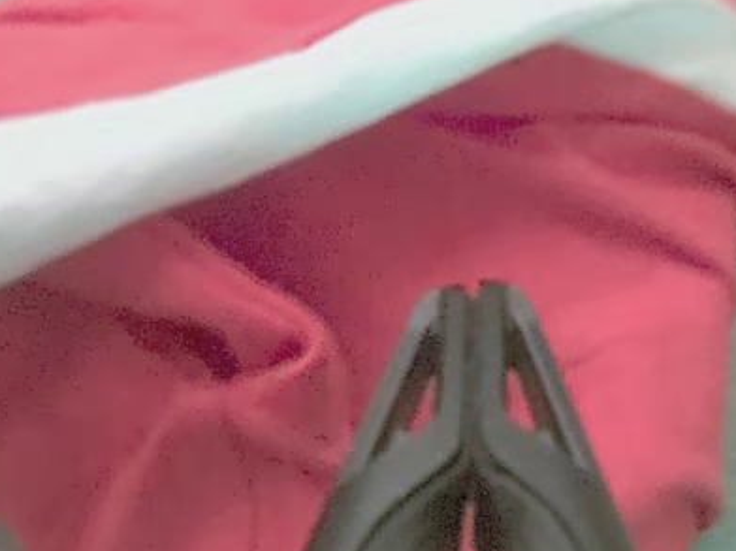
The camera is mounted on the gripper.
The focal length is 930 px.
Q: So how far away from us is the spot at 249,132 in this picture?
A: Around 4.7 in.
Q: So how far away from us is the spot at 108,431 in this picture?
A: Around 5.5 in.
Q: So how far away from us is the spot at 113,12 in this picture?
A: Around 7.0 in.
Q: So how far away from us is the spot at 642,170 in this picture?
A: Around 6.0 in.
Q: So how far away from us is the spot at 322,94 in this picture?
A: Around 4.9 in.
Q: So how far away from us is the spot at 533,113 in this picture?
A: Around 6.0 in.
